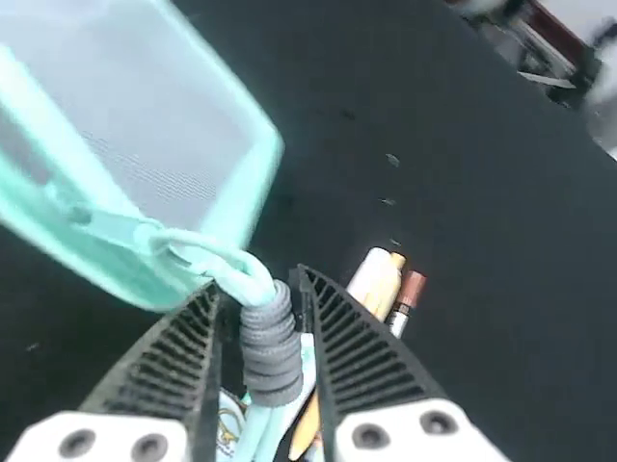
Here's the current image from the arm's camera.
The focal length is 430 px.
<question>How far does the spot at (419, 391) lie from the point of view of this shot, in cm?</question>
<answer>9.0</answer>
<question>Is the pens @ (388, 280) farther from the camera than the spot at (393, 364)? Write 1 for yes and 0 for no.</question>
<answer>1</answer>
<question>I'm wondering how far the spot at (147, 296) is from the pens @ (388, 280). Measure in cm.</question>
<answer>19.8</answer>
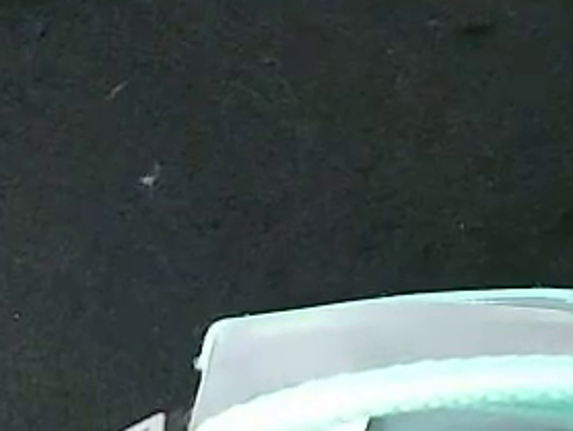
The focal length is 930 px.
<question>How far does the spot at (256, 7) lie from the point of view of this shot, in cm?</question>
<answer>33.6</answer>
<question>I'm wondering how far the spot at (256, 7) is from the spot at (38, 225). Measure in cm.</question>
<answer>10.9</answer>
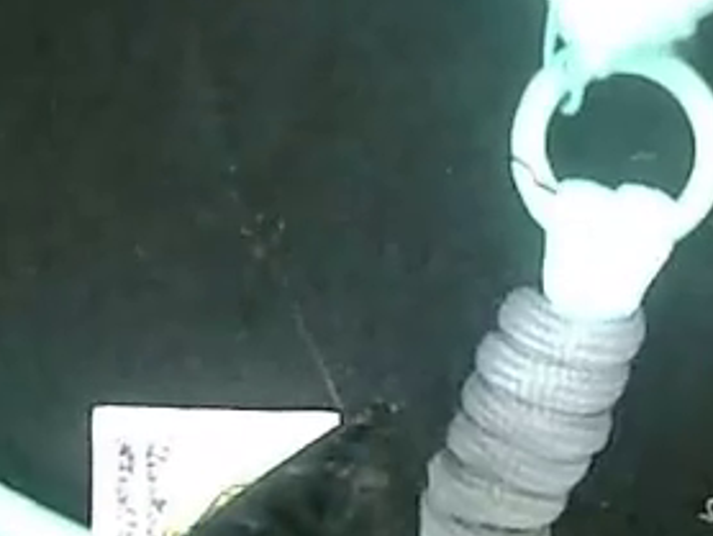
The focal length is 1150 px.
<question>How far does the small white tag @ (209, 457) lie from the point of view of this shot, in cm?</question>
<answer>15.3</answer>
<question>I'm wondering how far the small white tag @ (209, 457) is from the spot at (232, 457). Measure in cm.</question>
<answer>0.3</answer>
